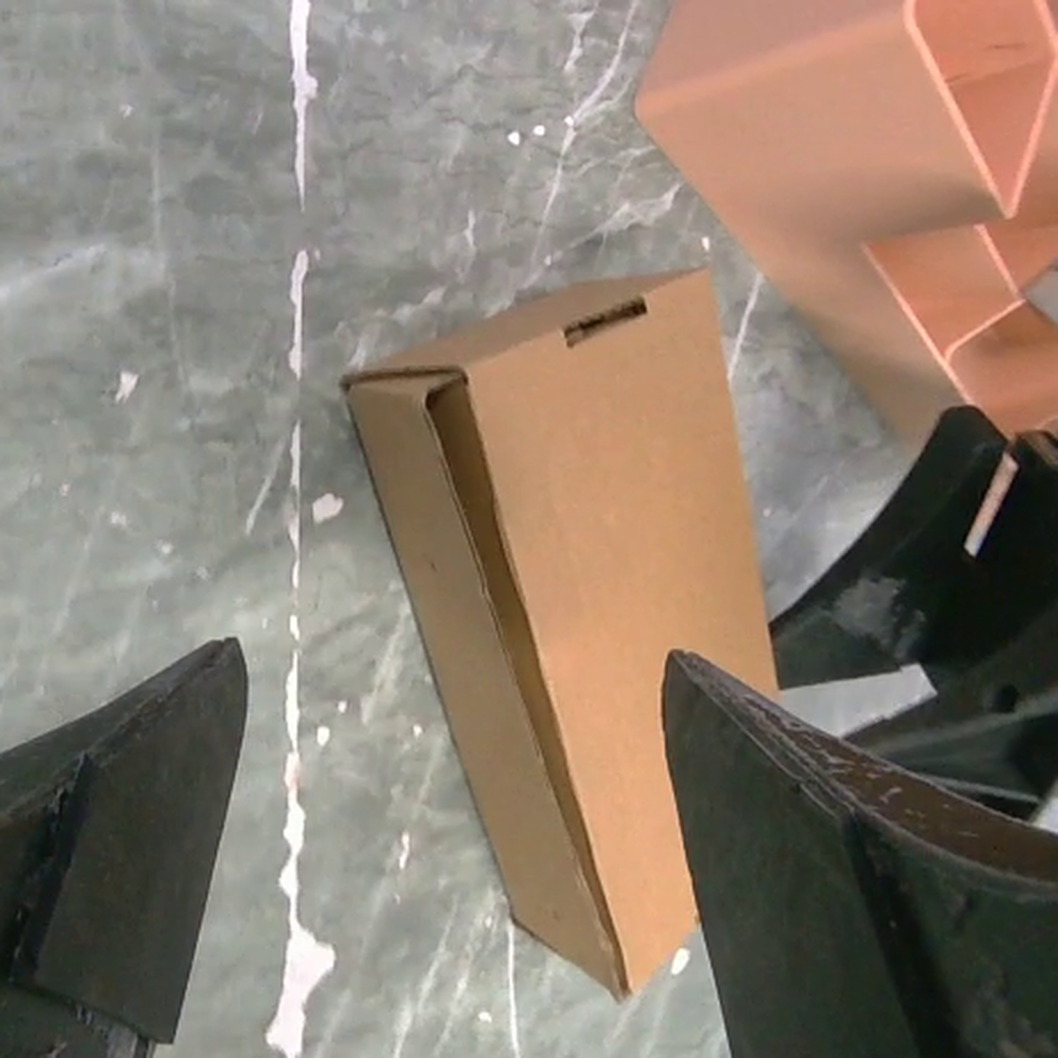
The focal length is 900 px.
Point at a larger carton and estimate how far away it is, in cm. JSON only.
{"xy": [551, 446], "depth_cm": 20.6}
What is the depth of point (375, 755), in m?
0.25
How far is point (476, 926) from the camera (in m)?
0.28
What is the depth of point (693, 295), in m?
0.23
